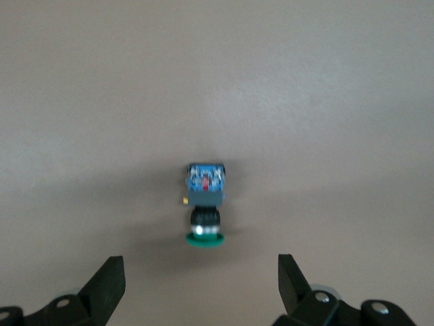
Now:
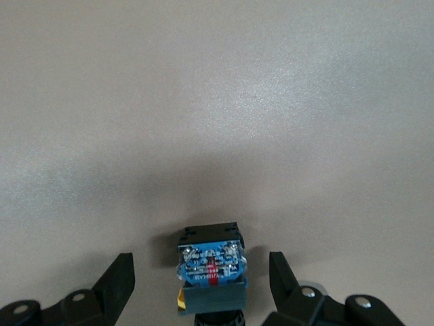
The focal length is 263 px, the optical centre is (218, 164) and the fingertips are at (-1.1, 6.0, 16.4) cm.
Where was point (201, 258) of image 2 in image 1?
[200, 174]
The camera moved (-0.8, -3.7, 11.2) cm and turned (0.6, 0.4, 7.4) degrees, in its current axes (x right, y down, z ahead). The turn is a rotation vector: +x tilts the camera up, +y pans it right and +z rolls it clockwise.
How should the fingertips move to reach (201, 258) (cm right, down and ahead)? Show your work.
In image 1: (200, 174)
Lens distortion: small
Corrected for the turn = (200, 174) rotated by (-0.6, -0.4, -7.4) degrees = (200, 179)
Shift in y = 179 - 258 = -79 px
Pixels from centre = 179 - 164 = 15 px
Depth = (focal length * move down - pixels from centre * move ahead) / shift = (263 * (-3.7) - 15 * 11.2) / (-79) = (-973.1 - 168) / (-79) = -1141.1 / (-79) = 14.4 cm
Right of the camera = (x - centre x) * depth / focal length = (201 - 218) * 14.4 / 263 = -0.9 cm
Down from the camera = (y - centre y) * depth / focal length = (258 - 164) * 14.4 / 263 = 5.1 cm
Offset = (right, down, depth) - fingertips = (-0.9, 5.1, 14.4) - (-1.1, 6.0, 16.4) = (0.2, -0.9, -2.0) cm
Between the fingers? yes
